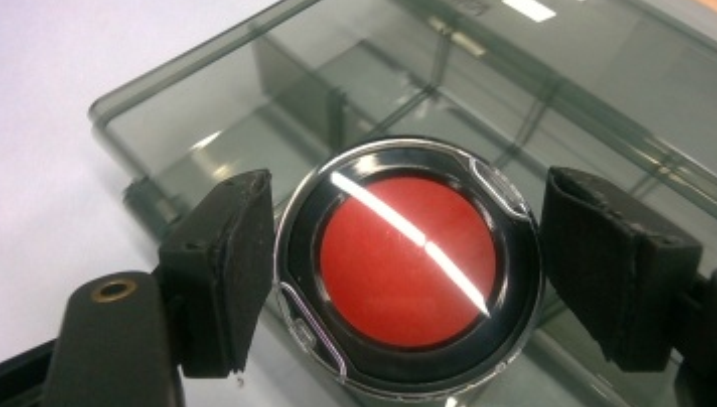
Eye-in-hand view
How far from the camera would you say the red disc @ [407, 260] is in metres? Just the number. 0.088
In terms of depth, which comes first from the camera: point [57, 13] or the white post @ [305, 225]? Not in the image.
